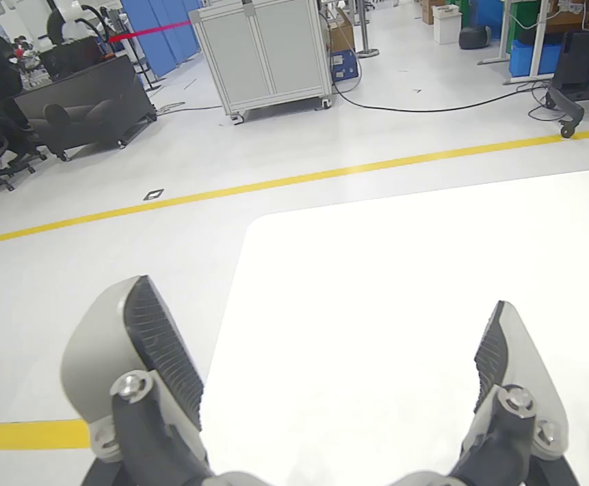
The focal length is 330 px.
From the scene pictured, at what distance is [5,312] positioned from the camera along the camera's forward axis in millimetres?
1764

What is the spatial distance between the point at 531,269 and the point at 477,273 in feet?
0.177

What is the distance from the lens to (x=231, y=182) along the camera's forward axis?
2281 millimetres

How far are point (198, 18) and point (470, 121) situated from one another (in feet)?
7.146

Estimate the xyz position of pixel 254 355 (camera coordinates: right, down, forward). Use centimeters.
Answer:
(-3.9, 10.8, 31.0)

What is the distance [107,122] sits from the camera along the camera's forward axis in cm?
342.1

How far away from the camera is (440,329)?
0.278m

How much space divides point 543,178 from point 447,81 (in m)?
3.038

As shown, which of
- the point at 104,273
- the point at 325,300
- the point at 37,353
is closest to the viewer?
the point at 325,300

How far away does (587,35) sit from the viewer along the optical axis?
1.662 m

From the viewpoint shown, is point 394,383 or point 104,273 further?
point 104,273

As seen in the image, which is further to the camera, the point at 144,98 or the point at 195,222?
the point at 144,98

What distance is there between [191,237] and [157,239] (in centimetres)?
21.9

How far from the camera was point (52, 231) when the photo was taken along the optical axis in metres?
2.380

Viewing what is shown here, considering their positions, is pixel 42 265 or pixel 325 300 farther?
pixel 42 265

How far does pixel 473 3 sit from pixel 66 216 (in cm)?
467.5

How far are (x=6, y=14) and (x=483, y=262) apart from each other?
4.759 meters

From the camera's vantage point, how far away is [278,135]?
2745 millimetres

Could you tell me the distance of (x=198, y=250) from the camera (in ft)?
5.756

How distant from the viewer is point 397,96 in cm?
288.3

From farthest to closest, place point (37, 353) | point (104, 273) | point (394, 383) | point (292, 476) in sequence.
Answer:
point (104, 273), point (37, 353), point (394, 383), point (292, 476)

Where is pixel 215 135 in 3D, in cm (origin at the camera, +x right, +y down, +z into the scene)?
(-68.5, -93.7, 311.5)

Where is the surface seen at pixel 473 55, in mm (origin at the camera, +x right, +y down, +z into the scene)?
(1856, -1972, 3398)
